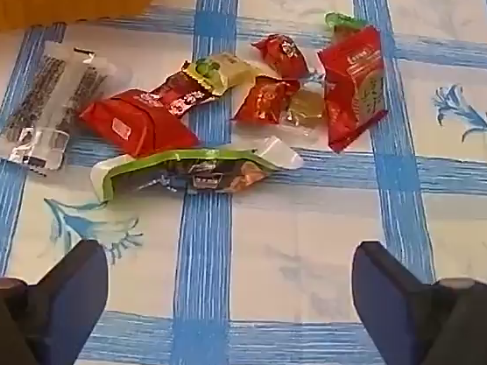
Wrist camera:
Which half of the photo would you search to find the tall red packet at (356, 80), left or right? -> right
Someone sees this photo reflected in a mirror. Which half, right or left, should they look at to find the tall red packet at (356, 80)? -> left
